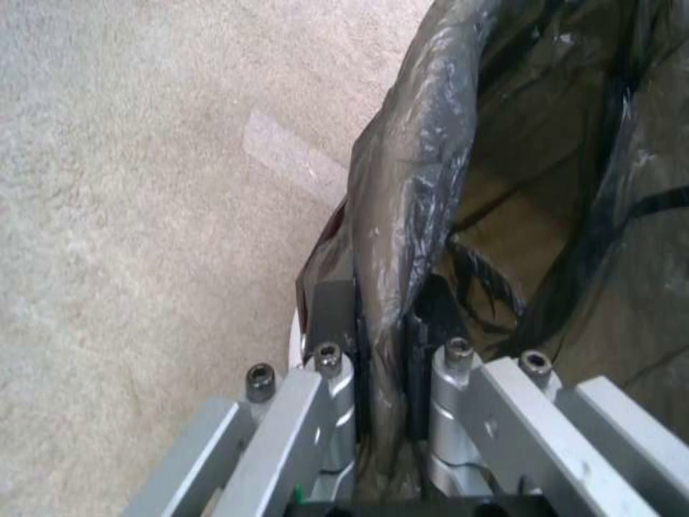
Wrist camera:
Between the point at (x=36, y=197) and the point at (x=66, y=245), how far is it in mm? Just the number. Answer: 36
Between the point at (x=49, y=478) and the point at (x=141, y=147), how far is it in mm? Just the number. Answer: 208
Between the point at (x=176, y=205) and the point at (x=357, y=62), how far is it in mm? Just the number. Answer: 304
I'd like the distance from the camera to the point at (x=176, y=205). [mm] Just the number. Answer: 324
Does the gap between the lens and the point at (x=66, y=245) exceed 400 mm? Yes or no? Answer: No
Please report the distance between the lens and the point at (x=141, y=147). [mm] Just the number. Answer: 322
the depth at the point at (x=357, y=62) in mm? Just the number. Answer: 501
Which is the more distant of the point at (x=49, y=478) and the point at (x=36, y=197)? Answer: point at (x=36, y=197)
